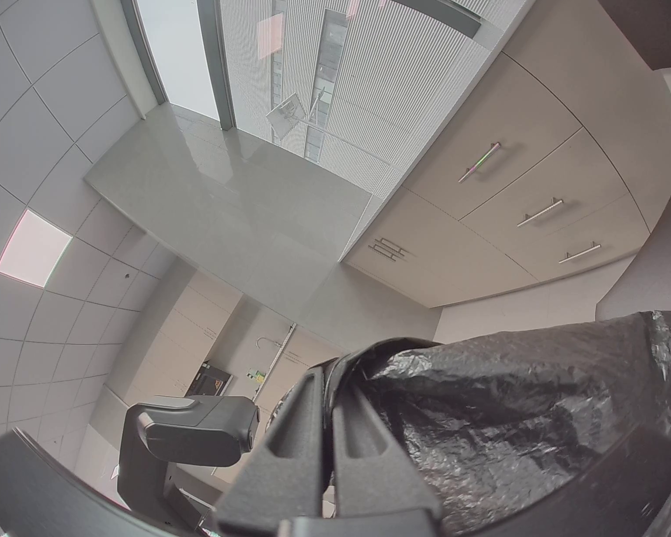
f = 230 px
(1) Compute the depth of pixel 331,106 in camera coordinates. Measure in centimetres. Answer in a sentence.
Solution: In camera coordinates, pixel 331,106 has a depth of 103.5 centimetres.
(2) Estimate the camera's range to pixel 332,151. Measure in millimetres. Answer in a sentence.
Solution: The camera sees pixel 332,151 at a depth of 1329 millimetres.
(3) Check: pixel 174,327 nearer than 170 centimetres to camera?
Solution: No.
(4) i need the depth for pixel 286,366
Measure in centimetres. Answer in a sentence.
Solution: The distance from the camera to pixel 286,366 is 240.3 centimetres.
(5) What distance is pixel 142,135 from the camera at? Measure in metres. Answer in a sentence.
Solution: Along the camera's viewing axis, pixel 142,135 is 1.229 metres out.
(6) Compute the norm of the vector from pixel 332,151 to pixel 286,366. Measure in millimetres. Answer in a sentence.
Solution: distance from pixel 332,151 to pixel 286,366 is roughly 2195 millimetres
